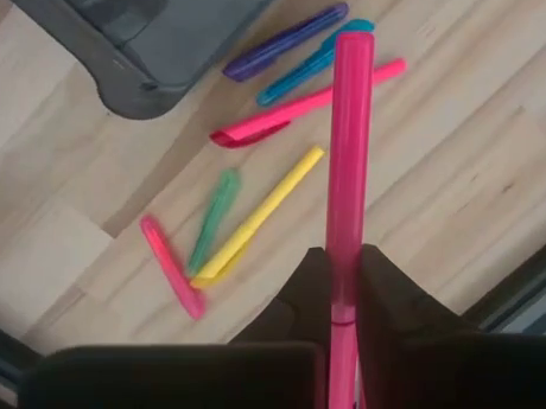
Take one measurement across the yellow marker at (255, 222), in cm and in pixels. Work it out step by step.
Real span ≈ 13.9 cm
Endpoints: (199, 287), (321, 148)
Span in the image = √((321 - 199)² + (287 - 148)²) = 185 px
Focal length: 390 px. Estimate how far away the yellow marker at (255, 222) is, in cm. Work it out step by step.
Distance from the camera = focal length × real span / span in the image = 390 × 13.9 / 185 = 29.3 cm
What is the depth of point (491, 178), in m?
0.29
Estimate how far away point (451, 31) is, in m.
0.26
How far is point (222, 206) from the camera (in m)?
0.28
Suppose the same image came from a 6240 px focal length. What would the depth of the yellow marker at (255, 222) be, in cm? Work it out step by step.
Distance from the camera = focal length × real span / span in the image = 6240 × 13.9 / 185 = 468.8 cm
